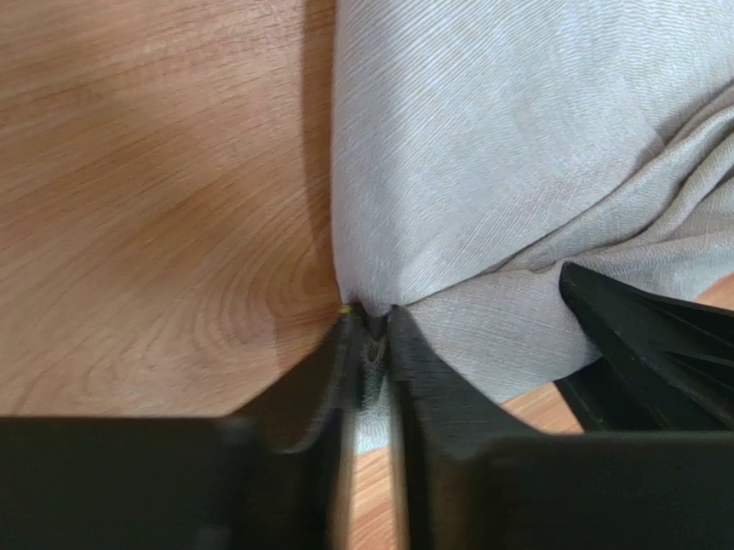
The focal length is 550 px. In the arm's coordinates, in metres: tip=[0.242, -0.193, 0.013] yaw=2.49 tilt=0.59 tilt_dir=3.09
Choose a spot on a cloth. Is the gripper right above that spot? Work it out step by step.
Cloth: pixel (599, 87)
Going straight down, the gripper lands at: (362, 303)
Offset right in the picture ≈ 0.073 m
Offset up in the picture ≈ 0.052 m
Picture right, in the arm's axes = (cos(yaw), sin(yaw)) = (cos(2.49), sin(2.49)) = (-0.795, 0.606)
Picture up, in the arm's axes = (-sin(yaw), cos(yaw)) = (-0.606, -0.795)
Move = offset right * picture right + offset up * picture up = 0.073 * (-0.795, 0.606) + 0.052 * (-0.606, -0.795) = (-0.090, 0.003) m
Target = tip + move = (0.242, -0.193) + (-0.090, 0.003) = (0.152, -0.190) m
Length of the move = sqrt((-0.090)^2 + 0.003^2) = 0.090 m
Lined up (within 0.02 m)? 0.090 >= 0.02, so no
